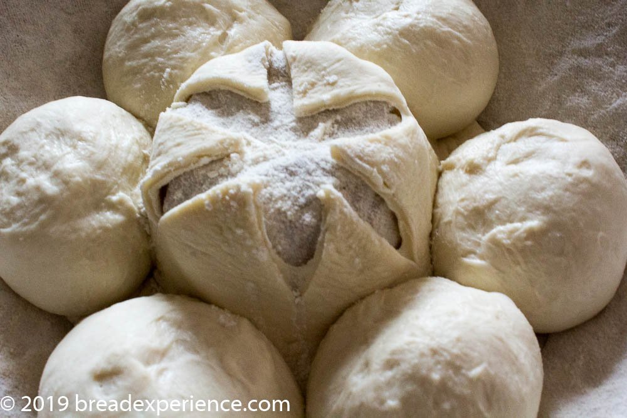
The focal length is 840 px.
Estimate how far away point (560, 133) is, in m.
0.42
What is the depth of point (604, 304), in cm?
42.3
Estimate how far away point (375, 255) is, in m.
0.39
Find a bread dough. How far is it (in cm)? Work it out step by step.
Position in the image: (290, 189)
Opposite edges: (298, 377), (310, 44)
Size in the image = √((310 − 298)² + (377 − 44)²) = 333 px
Physical size ≈ 15.5 cm
Distance = focal length × physical size / size in the image = 840 × 15.5 / 333 = 39.1 cm
